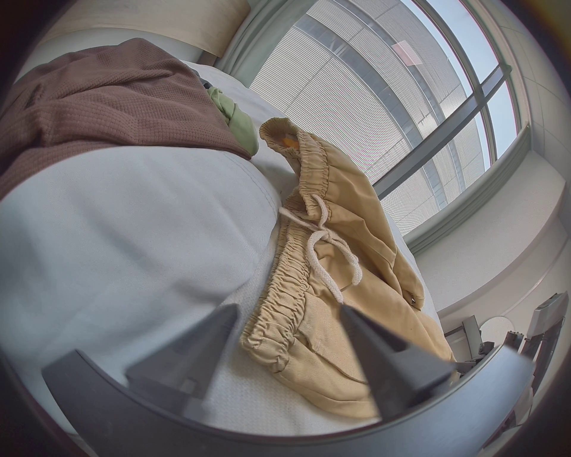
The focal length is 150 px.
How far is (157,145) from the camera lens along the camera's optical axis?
0.06 m

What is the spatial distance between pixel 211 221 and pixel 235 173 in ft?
0.15

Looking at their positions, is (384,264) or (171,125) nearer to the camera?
(171,125)

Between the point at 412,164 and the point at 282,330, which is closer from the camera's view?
the point at 282,330

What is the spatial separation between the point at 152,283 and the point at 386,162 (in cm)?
148.8

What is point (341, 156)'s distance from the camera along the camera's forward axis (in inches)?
5.83

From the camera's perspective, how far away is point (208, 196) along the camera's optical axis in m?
0.08

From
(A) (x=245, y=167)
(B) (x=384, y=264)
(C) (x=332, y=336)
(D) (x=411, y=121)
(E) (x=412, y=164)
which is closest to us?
(C) (x=332, y=336)

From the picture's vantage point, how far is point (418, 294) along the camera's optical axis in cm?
20.6

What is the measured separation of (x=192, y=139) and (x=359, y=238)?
0.18m

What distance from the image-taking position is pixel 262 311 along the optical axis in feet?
0.26

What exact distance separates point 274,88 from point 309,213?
989 millimetres

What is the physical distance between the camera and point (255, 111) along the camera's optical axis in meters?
0.37

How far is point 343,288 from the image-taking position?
0.13 metres

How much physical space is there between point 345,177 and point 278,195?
0.07 meters

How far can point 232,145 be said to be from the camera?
0.406 ft

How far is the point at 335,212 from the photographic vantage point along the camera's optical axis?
15.3 cm

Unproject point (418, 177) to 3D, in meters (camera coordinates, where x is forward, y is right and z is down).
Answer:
(1.099, 1.224, -0.474)

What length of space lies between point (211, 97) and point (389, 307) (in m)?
0.34

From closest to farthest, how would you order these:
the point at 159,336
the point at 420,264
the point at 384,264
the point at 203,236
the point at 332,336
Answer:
the point at 159,336
the point at 203,236
the point at 332,336
the point at 384,264
the point at 420,264

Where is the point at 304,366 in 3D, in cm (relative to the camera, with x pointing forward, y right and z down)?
(6.9, 1.1, 7.8)

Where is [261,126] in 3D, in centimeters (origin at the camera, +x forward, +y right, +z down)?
(17.2, -3.0, -12.9)

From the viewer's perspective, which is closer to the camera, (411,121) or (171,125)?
(171,125)
